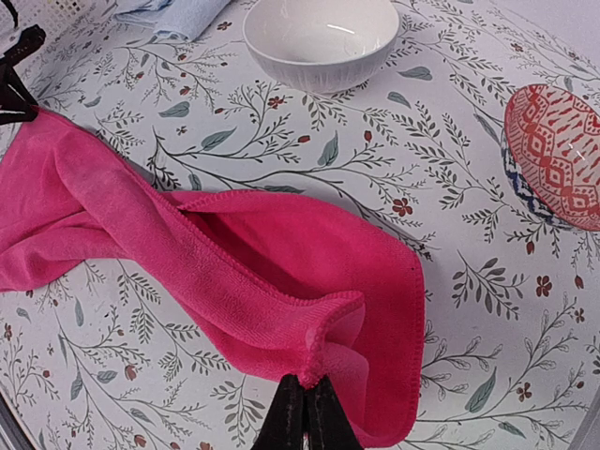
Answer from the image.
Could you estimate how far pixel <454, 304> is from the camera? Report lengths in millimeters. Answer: 195 mm
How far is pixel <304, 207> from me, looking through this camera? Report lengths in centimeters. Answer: 20.8 cm
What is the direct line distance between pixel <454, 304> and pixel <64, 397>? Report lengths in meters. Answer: 0.329 m
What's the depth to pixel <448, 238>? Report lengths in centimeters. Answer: 20.8 cm
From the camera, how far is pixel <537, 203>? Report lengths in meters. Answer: 0.160 m
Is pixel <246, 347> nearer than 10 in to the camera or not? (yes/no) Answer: yes
